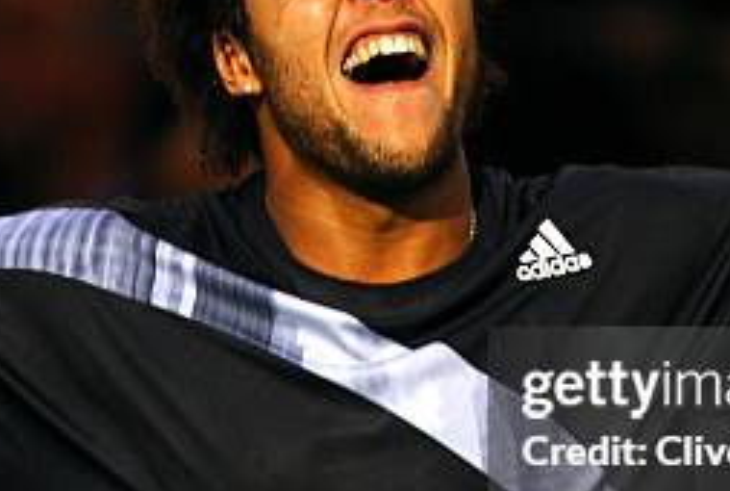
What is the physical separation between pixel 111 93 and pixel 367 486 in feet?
20.8

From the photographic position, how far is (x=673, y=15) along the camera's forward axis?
53.2ft

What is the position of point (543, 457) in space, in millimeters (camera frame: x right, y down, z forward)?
(201, 238, 8721)

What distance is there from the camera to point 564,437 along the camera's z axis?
876 cm

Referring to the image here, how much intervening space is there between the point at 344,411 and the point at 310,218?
20.1 inches

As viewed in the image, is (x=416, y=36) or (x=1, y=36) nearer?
(x=416, y=36)

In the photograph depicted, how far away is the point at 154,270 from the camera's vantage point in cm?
898

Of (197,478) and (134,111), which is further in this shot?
(134,111)

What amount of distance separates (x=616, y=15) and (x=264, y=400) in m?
7.39

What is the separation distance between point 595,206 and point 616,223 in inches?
3.3

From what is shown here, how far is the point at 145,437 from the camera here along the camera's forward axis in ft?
28.6

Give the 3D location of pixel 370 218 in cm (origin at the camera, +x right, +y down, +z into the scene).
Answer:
(1, -3, 910)

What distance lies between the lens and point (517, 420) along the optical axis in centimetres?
873

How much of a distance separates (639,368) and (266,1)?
743 millimetres

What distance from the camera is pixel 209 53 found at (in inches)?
386

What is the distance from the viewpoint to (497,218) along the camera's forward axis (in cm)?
920

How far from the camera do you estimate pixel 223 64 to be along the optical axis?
31.7ft

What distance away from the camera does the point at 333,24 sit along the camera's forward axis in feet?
29.8

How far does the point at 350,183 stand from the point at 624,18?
704 cm

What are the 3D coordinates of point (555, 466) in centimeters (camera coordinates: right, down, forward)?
(21, 25, 871)
